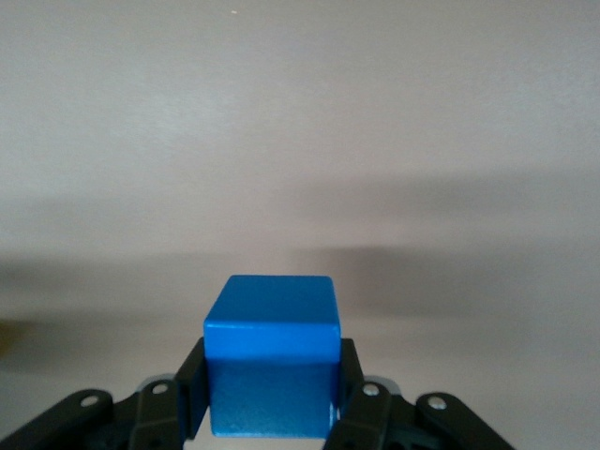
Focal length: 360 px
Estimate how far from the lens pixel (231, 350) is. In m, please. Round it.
About 0.13 m
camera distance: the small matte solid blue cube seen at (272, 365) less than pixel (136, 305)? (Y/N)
Y
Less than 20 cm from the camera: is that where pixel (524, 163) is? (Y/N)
N
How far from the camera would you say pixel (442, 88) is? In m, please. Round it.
About 0.26 m
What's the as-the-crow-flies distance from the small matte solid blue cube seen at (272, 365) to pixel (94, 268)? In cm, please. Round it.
About 24 cm
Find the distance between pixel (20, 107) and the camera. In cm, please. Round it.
About 28 cm
